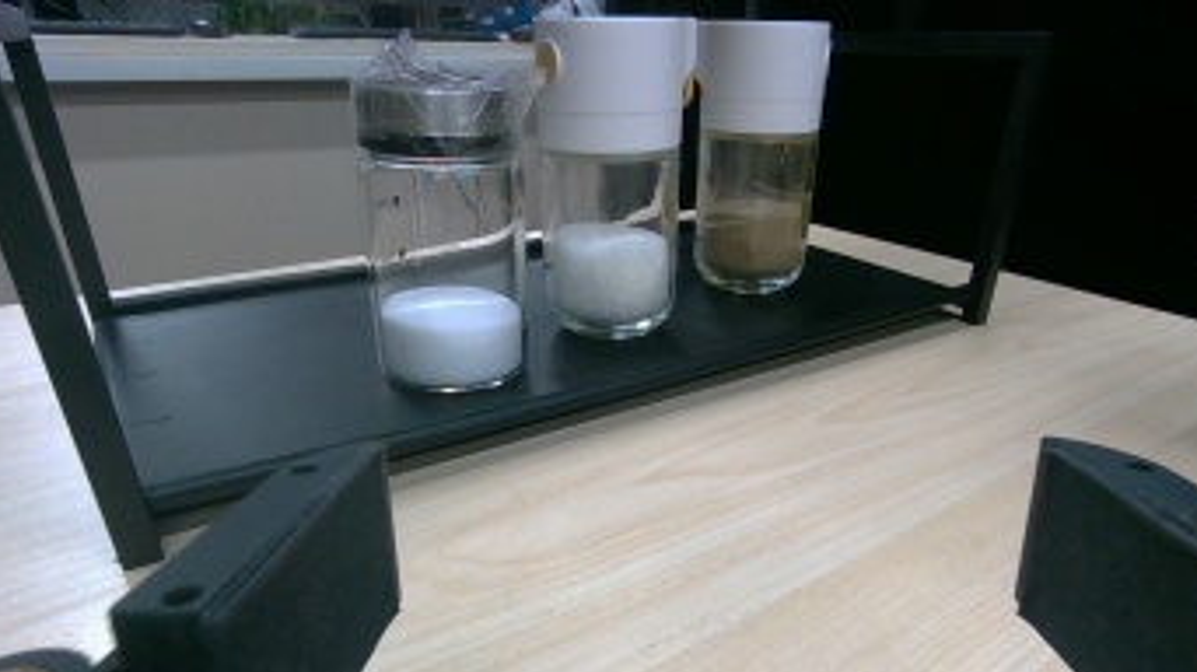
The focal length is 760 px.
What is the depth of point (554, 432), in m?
0.283
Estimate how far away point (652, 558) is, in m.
0.217
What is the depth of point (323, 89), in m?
1.487
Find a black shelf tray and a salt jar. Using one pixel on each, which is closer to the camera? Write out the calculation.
Black shelf tray: pixel (246, 383), depth: about 29.0 cm
Salt jar: pixel (439, 113), depth: about 24.2 cm
Comparison: 24.2 < 29.0
Answer: salt jar
